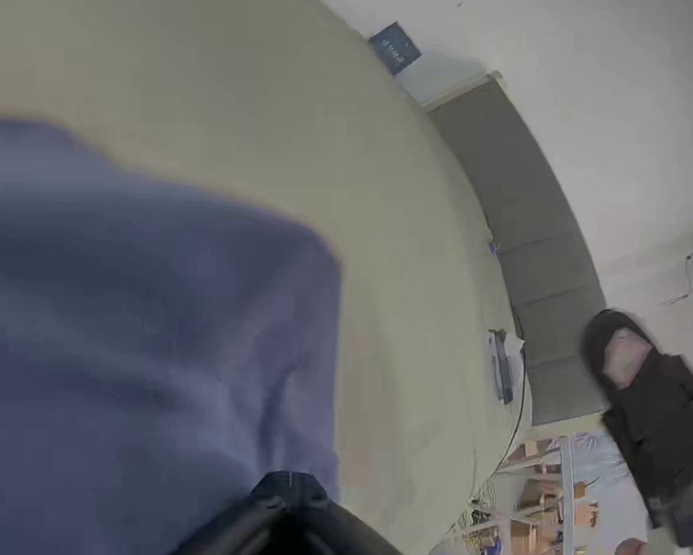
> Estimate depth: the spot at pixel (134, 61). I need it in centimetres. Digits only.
13.9
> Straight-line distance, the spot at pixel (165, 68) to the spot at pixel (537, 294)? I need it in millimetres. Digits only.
927
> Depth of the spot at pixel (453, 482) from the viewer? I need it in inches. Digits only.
12.4
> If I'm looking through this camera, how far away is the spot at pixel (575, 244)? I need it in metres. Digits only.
0.815
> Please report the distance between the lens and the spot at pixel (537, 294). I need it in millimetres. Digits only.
833
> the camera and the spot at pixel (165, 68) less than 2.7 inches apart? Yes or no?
No
